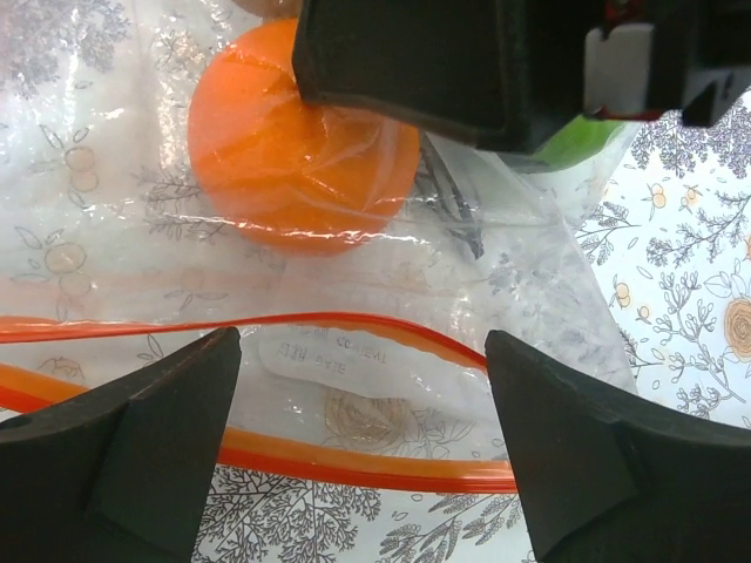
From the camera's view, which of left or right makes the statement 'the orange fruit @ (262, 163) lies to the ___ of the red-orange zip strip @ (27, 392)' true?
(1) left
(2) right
2
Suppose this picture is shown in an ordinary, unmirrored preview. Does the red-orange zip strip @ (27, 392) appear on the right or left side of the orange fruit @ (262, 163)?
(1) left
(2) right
1
